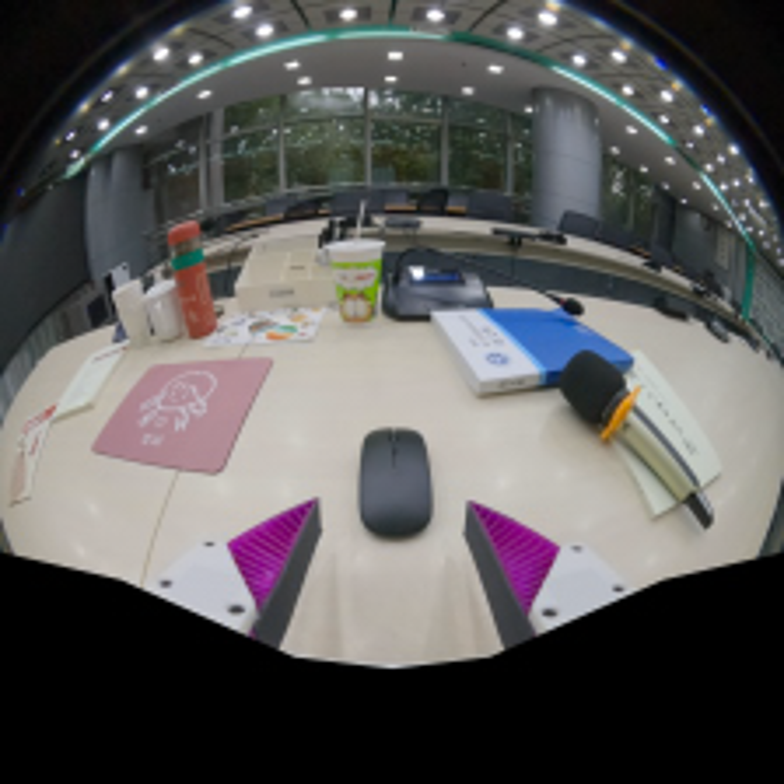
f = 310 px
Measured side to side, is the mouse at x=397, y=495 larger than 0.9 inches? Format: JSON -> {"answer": true}
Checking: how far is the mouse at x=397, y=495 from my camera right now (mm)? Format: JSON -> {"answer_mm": 222}
